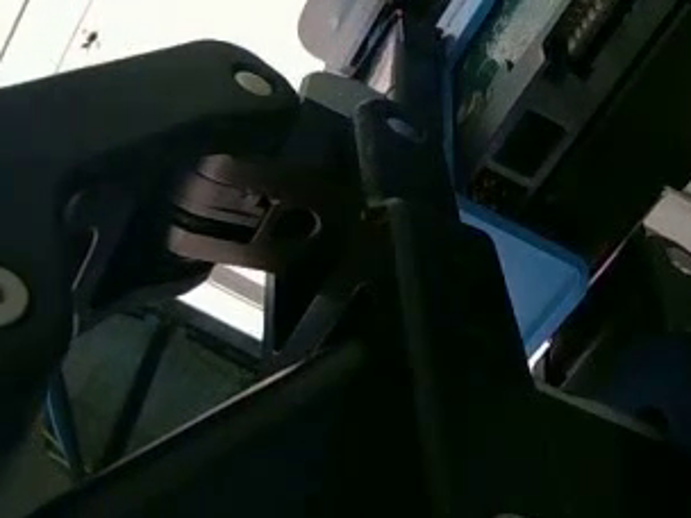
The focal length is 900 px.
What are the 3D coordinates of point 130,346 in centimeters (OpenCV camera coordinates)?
(-32.7, 13.1, 144.4)

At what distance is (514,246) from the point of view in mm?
122

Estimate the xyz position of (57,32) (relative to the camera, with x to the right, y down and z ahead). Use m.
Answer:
(-0.086, -0.068, 0.273)

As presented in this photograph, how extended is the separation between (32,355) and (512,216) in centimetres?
7.1

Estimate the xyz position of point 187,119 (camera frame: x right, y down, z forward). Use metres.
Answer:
(-0.018, -0.016, 0.104)

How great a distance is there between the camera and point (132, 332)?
1438mm

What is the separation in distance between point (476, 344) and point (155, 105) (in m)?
0.046

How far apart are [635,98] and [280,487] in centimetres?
6.6

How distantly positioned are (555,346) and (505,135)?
0.034 m

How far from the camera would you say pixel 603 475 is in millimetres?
91

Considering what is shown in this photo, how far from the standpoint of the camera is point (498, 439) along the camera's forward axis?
0.260ft

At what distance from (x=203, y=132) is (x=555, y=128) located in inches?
1.82

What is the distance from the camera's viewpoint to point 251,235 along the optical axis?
117 millimetres

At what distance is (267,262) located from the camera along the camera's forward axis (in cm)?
12.1

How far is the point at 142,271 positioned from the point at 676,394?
0.212 ft

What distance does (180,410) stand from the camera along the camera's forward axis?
4.926 feet

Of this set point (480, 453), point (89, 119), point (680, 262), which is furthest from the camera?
point (680, 262)

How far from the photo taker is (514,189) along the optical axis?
0.123m

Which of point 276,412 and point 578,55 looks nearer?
point 276,412

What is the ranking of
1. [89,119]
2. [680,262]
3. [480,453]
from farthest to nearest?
[680,262] → [89,119] → [480,453]

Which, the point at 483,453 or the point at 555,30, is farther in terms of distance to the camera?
the point at 555,30

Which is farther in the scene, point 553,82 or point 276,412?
point 553,82

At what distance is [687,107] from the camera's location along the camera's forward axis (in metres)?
0.110
